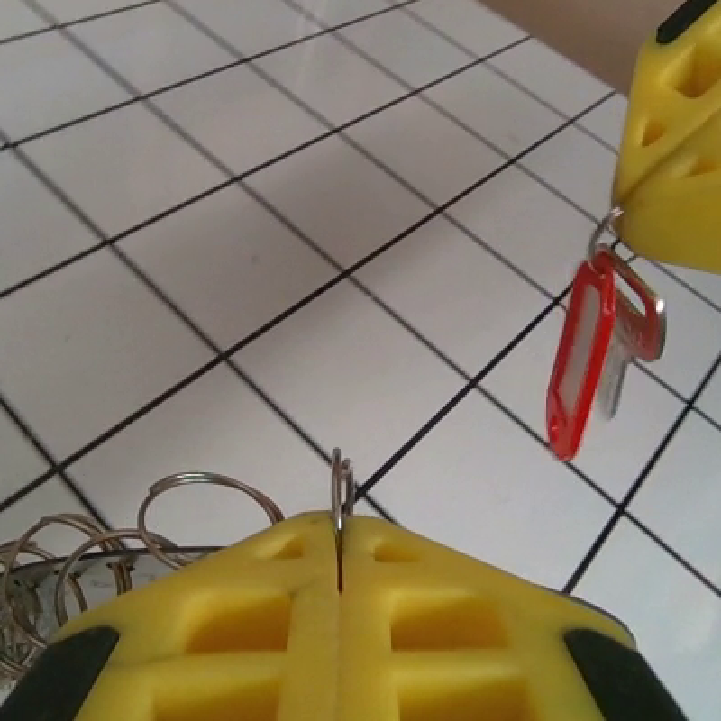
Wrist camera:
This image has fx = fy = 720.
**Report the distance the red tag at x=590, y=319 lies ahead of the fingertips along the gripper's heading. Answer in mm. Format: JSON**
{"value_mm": 60}

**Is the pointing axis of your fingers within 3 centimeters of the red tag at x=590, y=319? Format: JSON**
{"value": false}

